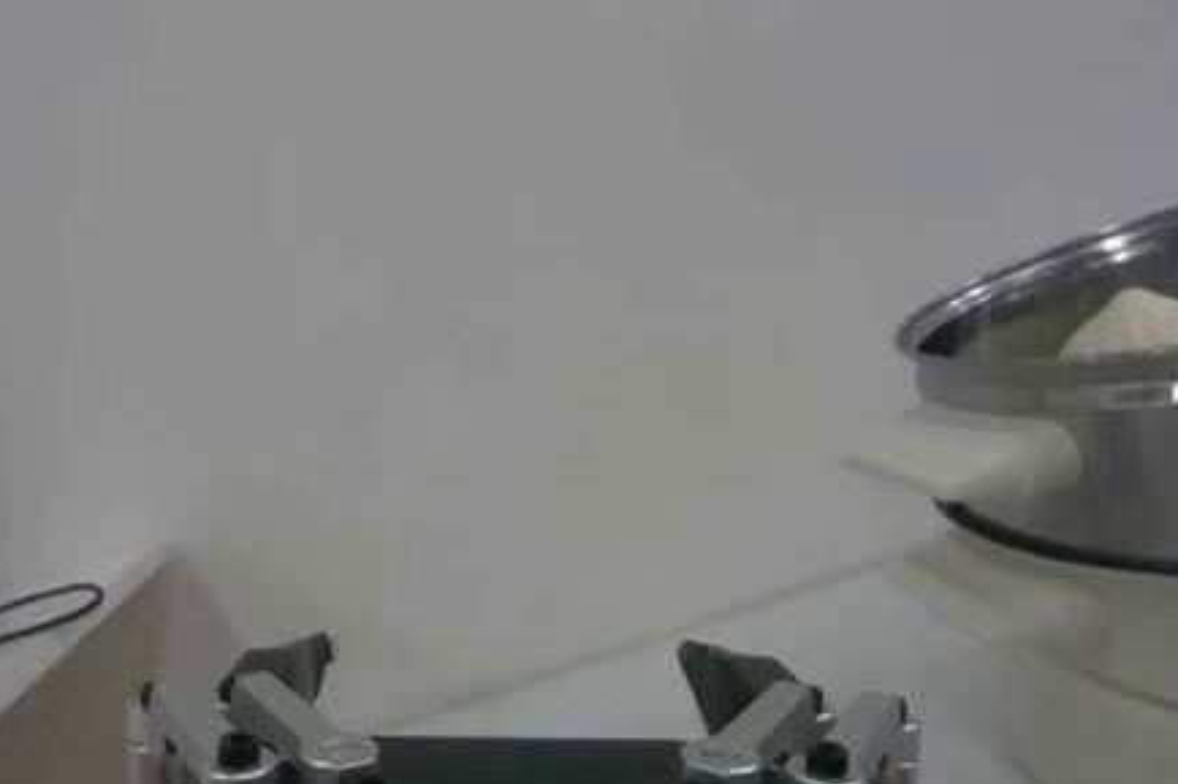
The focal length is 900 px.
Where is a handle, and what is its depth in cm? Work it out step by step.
Location: (973, 457)
Endpoints: (861, 442), (1081, 472)
Span in the image = √((1081 − 861)² + (472 − 442)²) = 222 px
Real span ≈ 8.3 cm
Depth = focal length × real span / span in the image = 900 × 8.3 / 222 = 33.6 cm
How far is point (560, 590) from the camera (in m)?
0.694
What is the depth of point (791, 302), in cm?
64.8
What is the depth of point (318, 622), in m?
0.711
